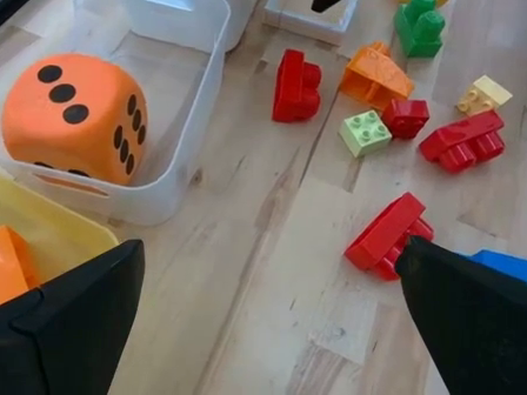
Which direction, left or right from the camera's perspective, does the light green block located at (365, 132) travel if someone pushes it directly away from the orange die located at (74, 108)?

right

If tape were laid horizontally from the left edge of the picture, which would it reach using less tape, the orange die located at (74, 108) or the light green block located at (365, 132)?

the orange die

